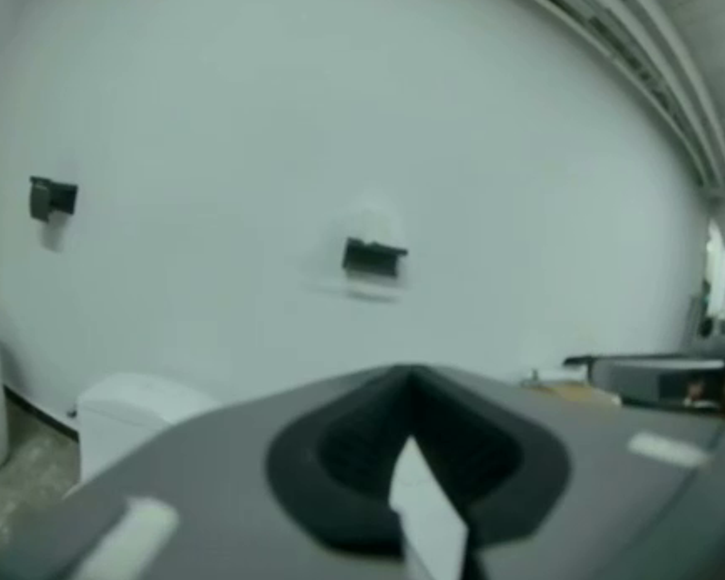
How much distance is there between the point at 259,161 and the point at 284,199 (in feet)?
0.44

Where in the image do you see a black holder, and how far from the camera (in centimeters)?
(373, 259), 76.7 centimeters

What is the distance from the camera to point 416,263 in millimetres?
793

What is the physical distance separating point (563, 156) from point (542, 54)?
1.728 feet

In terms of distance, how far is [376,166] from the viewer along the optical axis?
70.1 cm

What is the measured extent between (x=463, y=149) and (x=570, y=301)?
0.89 metres

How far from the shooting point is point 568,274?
3.050 ft

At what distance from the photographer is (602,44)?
0.56 meters

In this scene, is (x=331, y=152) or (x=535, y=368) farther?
(x=535, y=368)

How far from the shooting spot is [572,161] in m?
0.80

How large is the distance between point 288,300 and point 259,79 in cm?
67.4

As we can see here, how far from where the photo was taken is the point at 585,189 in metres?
0.85

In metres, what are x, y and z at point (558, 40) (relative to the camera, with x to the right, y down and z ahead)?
(0.964, -1.239, 0.637)

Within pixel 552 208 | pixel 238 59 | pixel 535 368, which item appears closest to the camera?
pixel 238 59

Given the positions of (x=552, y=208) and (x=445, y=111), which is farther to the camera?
(x=552, y=208)

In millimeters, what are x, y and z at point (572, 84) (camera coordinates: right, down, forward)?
(1016, -987, 708)

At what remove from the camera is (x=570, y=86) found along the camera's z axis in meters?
0.71

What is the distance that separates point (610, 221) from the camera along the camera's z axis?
921 mm
